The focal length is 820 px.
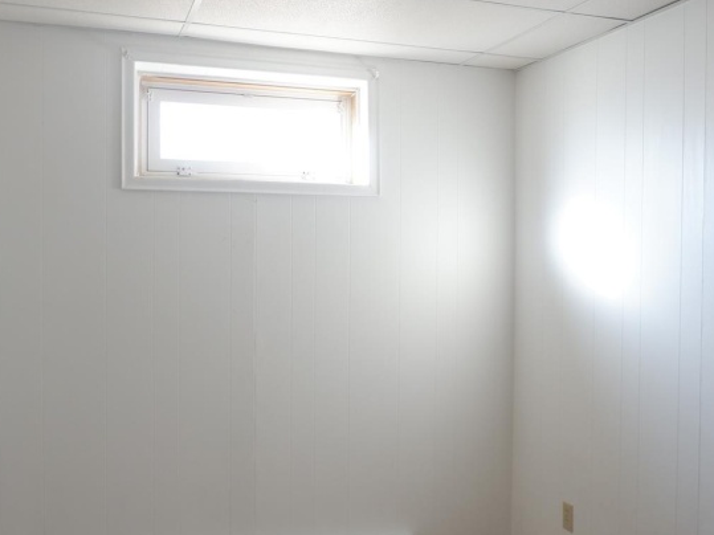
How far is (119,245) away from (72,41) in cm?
75

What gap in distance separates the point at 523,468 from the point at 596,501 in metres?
0.52

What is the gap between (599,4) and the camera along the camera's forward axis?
8.61 ft

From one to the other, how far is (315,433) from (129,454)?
0.71 m

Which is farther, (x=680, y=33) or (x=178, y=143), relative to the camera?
(x=178, y=143)

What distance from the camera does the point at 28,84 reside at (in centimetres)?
294

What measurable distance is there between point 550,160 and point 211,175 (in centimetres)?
135

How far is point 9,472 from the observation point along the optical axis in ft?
9.61

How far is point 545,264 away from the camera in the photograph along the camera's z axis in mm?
3330

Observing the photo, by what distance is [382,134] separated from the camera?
3359 mm

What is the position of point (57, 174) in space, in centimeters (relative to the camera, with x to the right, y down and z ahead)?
(-107, -33, 297)

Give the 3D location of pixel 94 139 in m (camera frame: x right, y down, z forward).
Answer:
(-0.95, -0.46, 3.01)

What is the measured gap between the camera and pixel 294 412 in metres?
3.25

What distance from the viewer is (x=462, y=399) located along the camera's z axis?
3.48 m

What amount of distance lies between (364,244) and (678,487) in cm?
148

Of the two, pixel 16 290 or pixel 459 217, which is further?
pixel 459 217

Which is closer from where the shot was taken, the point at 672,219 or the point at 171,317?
the point at 672,219

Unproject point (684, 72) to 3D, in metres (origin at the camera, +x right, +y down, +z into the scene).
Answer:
(1.04, -0.62, 2.57)

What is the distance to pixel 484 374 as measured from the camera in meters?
3.51

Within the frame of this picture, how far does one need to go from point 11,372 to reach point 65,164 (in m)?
0.76

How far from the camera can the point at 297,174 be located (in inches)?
132
